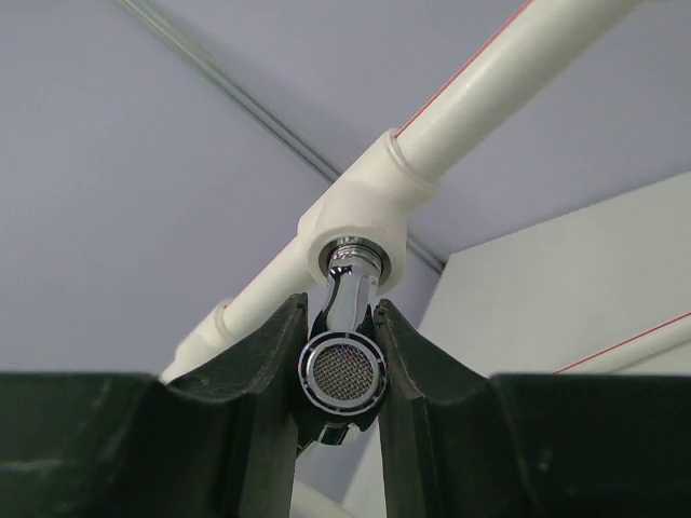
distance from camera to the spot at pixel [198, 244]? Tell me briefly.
Close to 723 millimetres.
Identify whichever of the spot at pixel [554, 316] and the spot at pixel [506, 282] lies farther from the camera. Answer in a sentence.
The spot at pixel [506, 282] is more distant.
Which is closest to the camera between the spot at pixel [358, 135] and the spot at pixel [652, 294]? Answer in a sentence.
The nearer one is the spot at pixel [652, 294].
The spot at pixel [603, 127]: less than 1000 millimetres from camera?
Yes
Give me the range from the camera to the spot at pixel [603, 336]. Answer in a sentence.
The depth is 492 millimetres.
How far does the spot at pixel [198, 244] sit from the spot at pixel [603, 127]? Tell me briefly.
roughly 634 millimetres
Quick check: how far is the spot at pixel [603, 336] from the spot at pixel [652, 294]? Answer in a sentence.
My estimate is 71 millimetres.
